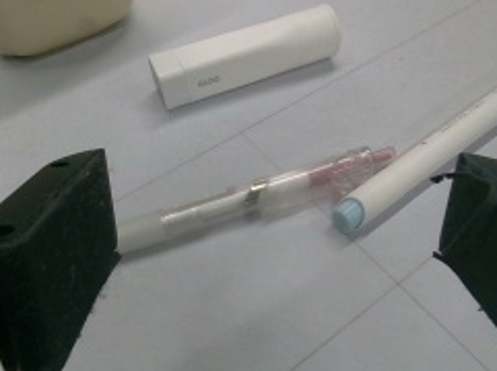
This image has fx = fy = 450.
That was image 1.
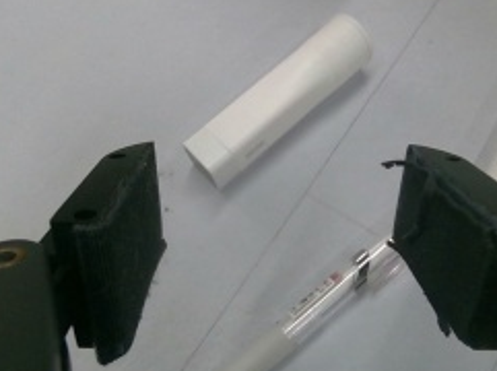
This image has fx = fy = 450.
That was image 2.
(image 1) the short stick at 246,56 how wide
Around 24 mm.
